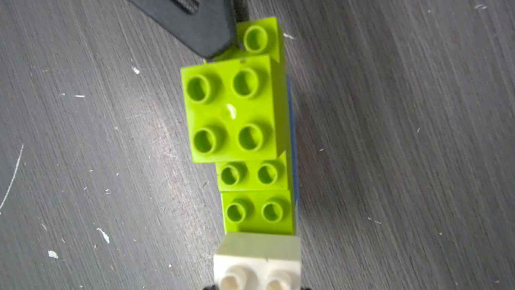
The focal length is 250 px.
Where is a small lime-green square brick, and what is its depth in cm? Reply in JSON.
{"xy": [260, 212], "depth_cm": 10.0}
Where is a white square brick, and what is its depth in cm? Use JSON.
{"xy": [258, 261], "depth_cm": 8.7}
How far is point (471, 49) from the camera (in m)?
0.157
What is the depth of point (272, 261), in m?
0.087
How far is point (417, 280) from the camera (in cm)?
17.3
